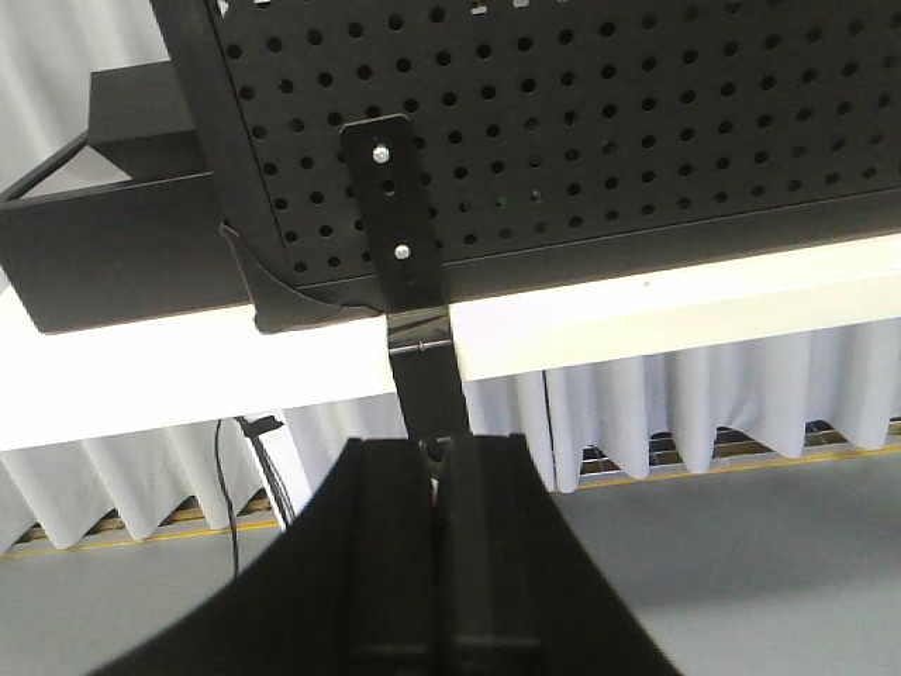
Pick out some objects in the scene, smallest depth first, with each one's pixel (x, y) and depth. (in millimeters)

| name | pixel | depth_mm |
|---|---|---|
| black perforated metal panel | [542, 123] | 296 |
| black metal bracket | [380, 155] | 298 |
| black metal bracket | [279, 307] | 341 |
| black metal bracket | [141, 121] | 343 |
| black metal bracket | [123, 251] | 357 |
| white pleated curtain | [49, 49] | 978 |
| white pleated curtain | [849, 378] | 1257 |
| white pleated curtain | [65, 489] | 1369 |

